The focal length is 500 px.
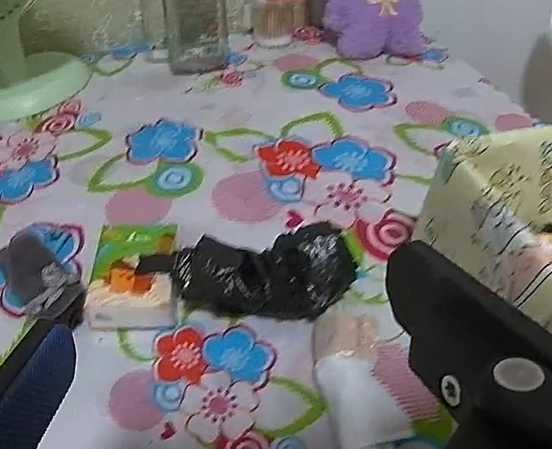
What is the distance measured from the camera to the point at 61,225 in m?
0.360

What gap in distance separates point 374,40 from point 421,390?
0.461 metres

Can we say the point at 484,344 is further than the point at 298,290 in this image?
No

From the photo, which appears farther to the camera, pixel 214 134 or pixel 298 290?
pixel 214 134

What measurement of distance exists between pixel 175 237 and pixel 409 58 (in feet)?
1.419

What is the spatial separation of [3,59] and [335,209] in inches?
17.37

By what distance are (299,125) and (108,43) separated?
0.363 metres

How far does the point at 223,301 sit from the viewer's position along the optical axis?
278 mm

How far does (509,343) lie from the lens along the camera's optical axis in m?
0.069

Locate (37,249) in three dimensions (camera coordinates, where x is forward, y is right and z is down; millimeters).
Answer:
(266, -139, 16)

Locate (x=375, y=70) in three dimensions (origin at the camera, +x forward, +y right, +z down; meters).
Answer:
(0.568, 0.120, -0.184)

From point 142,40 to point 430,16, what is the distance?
463 millimetres

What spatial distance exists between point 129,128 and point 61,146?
7.1cm

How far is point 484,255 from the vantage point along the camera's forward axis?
224 mm

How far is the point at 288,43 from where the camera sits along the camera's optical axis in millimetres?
643

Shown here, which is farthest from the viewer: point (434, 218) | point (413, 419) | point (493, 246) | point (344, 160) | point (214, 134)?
point (214, 134)

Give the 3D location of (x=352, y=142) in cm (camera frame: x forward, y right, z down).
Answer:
(44.4, 7.0, -7.4)

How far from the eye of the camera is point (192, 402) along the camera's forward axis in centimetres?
25.1

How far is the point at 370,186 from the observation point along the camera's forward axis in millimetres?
392

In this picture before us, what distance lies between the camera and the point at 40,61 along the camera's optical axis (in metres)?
0.581

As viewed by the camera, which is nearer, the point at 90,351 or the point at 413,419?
the point at 413,419

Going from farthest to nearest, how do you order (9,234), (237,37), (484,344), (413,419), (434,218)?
(237,37) → (9,234) → (434,218) → (413,419) → (484,344)

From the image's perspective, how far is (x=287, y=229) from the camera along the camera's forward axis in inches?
13.93
